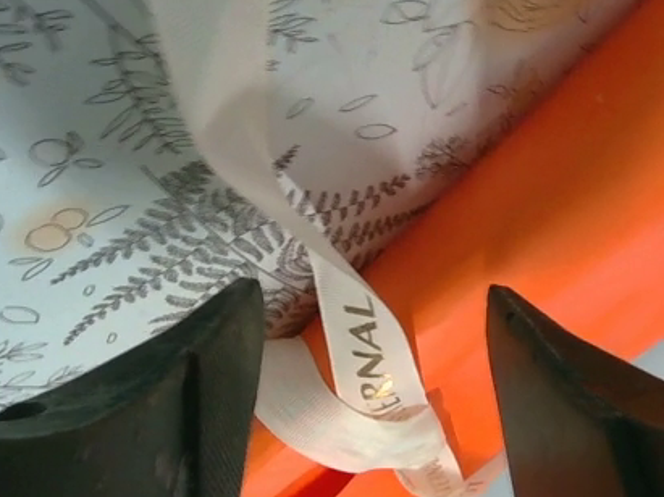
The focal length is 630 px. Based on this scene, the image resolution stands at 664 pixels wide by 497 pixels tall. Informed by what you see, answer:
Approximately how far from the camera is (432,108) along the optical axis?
0.157m

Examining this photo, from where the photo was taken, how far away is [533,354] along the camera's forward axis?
3.89 inches

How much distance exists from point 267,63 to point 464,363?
0.128m

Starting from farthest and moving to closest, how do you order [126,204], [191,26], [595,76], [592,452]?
[595,76], [126,204], [191,26], [592,452]

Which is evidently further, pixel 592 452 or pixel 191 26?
pixel 191 26

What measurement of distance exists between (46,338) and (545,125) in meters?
0.140

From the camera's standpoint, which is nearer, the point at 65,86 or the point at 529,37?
the point at 65,86

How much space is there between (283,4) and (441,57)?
1.84 inches

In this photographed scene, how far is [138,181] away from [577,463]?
96 millimetres

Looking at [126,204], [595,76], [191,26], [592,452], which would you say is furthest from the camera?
[595,76]

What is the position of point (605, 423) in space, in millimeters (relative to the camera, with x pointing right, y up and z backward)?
(30, -19, -68)

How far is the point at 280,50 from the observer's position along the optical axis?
119mm

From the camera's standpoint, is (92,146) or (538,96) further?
(538,96)

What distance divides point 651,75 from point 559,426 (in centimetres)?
10.5

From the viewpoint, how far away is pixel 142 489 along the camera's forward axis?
0.076m

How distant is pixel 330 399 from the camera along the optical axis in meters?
0.192

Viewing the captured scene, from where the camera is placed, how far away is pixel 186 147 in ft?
0.423

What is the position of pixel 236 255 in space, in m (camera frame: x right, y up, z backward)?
(-0.025, -0.002, -0.170)

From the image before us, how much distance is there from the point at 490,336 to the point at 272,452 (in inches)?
4.02

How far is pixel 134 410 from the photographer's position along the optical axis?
0.076m

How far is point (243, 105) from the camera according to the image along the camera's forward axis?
122 millimetres

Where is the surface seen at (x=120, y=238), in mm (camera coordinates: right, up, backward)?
(-46, 2, -142)

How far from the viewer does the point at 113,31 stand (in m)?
0.100
